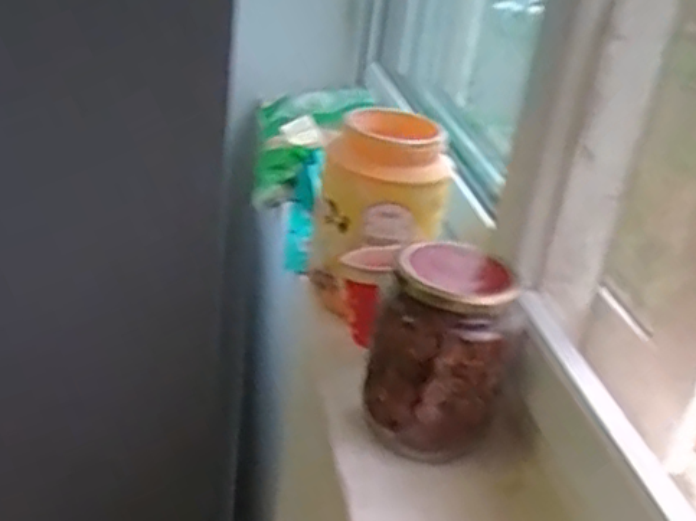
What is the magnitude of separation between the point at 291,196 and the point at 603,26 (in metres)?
0.447

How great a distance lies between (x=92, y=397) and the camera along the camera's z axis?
62.1cm

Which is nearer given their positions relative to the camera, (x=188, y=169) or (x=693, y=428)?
(x=693, y=428)

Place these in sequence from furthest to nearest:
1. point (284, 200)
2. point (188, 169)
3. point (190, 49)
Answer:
1. point (284, 200)
2. point (188, 169)
3. point (190, 49)

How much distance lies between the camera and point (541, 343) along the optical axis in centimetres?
52.1

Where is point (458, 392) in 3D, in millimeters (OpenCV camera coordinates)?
(69, 83, 511)

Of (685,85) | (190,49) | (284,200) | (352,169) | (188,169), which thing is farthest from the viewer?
(284,200)

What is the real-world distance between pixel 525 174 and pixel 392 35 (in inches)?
22.87

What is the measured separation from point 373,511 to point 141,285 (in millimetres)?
247

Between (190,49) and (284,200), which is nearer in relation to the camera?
(190,49)

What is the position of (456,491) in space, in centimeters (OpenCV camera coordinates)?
(7.0, 14.9, 52.7)

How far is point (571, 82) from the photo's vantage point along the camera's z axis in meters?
0.511

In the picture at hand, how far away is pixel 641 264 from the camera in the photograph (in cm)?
53.8

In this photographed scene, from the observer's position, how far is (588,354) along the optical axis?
58.7cm

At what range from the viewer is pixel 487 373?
20.31 inches

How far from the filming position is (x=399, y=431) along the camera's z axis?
53.6cm

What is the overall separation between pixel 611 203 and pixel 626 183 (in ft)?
0.051

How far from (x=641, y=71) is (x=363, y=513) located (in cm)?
31.4

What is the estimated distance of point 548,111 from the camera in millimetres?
524

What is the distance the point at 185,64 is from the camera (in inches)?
17.04

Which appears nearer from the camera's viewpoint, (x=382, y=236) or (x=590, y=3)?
(x=590, y=3)

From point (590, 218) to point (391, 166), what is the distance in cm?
15.7

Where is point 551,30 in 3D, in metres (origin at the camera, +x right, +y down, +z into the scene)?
(0.127, -0.143, 0.512)
